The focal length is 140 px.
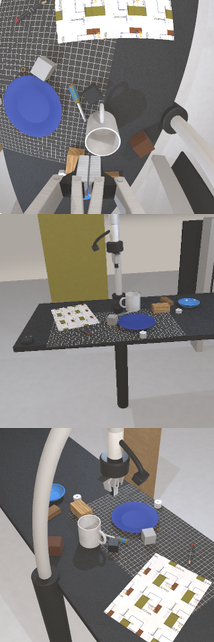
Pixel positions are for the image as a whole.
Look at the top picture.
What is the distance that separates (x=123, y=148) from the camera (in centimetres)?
42.5

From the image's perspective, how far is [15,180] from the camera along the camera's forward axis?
1.564 feet

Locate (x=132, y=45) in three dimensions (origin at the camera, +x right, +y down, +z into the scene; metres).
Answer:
(0.065, -0.149, 0.314)

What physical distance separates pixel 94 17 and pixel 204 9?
5.205 feet

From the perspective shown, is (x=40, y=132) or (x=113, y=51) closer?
(x=113, y=51)

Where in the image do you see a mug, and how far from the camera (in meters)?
(102,137), 0.387 meters

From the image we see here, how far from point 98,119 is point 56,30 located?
23.8 cm

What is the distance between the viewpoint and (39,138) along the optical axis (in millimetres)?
393

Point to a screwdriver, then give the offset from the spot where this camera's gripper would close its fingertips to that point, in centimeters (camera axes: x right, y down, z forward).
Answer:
[76, 99], offset (-6.0, -7.2, 21.8)

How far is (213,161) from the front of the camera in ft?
0.613

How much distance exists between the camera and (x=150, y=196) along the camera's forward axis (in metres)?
2.041

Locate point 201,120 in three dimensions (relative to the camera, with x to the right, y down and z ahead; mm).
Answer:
(1214, 177, 1512)

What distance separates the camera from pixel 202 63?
124.2cm

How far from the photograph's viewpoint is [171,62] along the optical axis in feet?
1.098

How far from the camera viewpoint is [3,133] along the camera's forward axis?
14.96 inches

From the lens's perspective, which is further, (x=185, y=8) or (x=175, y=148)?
(x=175, y=148)

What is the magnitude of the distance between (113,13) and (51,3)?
156mm

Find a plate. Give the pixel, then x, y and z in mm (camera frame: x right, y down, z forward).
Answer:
(33, 106), at (-204, -2, 349)

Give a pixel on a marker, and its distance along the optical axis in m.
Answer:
(30, 11), 0.250 m

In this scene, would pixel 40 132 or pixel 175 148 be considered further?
pixel 175 148

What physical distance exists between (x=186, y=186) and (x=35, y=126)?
1795 millimetres

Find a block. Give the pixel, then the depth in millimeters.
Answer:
(92, 94), 317 millimeters
